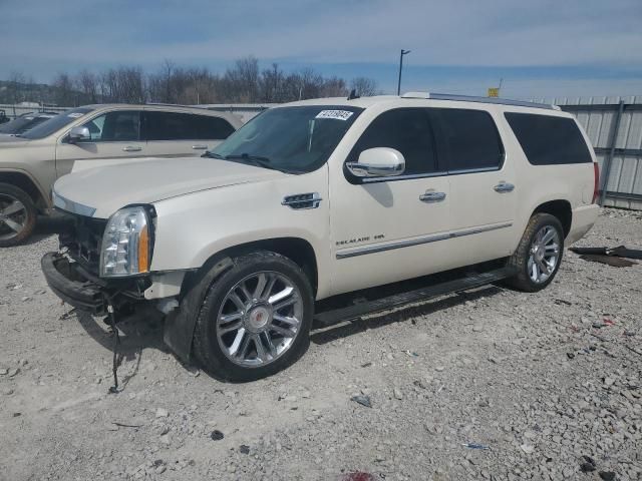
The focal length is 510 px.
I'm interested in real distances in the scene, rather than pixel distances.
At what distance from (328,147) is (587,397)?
2.46 m

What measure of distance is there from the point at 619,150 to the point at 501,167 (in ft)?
28.2

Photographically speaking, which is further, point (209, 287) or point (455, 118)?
point (455, 118)

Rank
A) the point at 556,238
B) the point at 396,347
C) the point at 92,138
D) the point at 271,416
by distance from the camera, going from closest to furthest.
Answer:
the point at 271,416
the point at 396,347
the point at 556,238
the point at 92,138

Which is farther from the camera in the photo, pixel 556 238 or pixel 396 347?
pixel 556 238

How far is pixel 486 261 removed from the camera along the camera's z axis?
488cm

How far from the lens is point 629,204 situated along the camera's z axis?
11.3 meters

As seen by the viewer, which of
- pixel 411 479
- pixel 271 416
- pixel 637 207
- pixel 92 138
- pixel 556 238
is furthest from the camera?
pixel 637 207

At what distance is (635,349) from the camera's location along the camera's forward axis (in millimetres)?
4148

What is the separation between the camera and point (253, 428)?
295 centimetres

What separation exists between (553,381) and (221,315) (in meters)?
2.37

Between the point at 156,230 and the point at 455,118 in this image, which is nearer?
the point at 156,230

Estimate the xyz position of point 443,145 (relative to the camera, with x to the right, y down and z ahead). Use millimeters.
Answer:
(1037, -800, 4270)

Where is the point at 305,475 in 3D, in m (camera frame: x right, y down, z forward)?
(-0.08, 1.20, 2.57)

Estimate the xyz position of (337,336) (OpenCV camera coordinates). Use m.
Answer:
(0.14, 0.79, 4.15)

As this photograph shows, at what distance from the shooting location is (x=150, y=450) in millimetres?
2727

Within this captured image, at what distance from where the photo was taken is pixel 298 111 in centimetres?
440

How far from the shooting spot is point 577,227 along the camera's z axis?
18.5 ft

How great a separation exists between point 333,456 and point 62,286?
6.60 feet

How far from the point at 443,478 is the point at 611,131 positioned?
1143 cm

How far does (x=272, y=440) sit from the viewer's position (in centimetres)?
284

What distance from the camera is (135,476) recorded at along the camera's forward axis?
2.53m

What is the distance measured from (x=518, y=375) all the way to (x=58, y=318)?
371 cm
